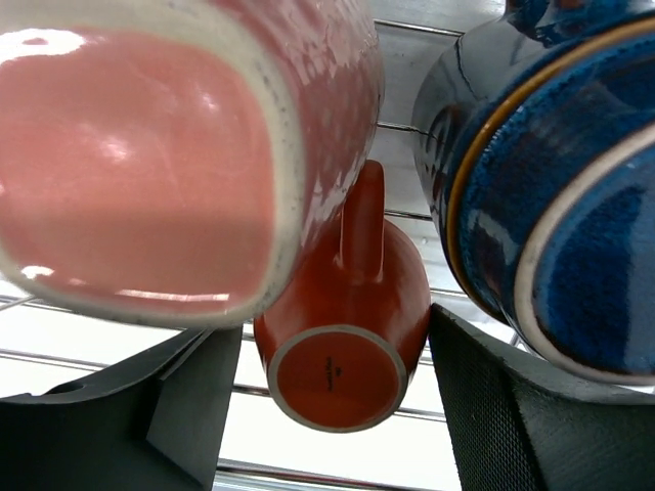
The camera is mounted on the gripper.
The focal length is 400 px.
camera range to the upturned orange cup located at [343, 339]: 10 centimeters
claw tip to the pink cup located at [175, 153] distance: 11 centimeters
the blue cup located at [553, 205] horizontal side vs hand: right
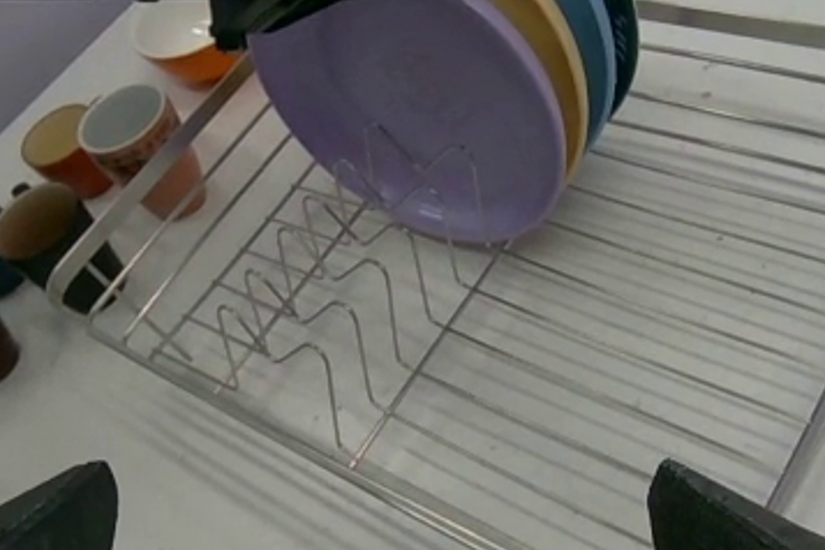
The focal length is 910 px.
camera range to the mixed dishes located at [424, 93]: 51 centimeters
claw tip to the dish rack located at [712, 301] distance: 40 centimeters
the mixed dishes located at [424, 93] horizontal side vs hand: right
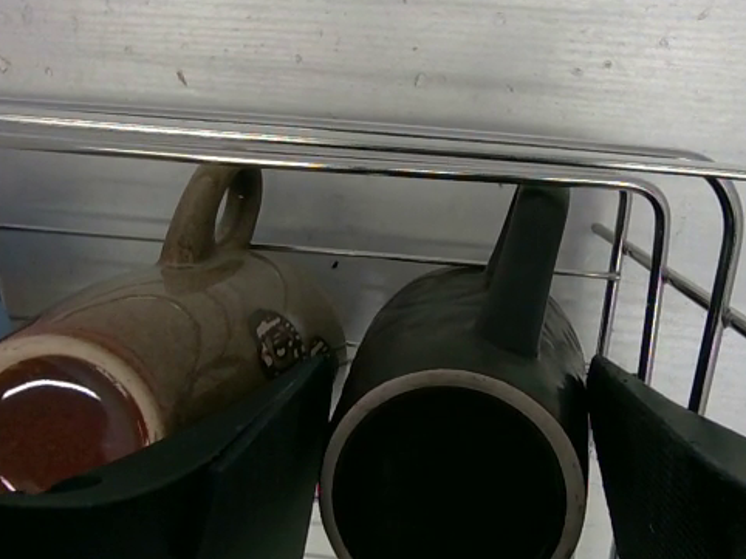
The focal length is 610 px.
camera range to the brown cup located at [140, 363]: 11 centimeters
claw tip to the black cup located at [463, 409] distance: 3 centimeters
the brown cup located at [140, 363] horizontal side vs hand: left
